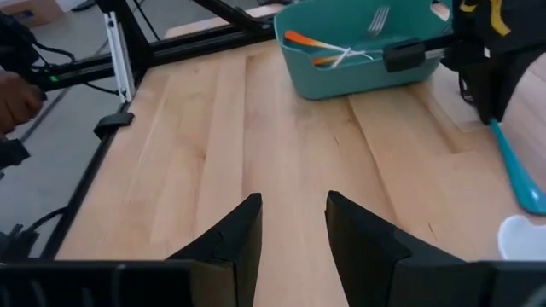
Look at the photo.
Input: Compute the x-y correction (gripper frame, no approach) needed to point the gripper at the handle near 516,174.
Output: Move 19.8 centimetres to the right and 4.2 centimetres down.
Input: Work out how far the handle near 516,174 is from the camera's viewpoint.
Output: Maybe 23.3 centimetres.
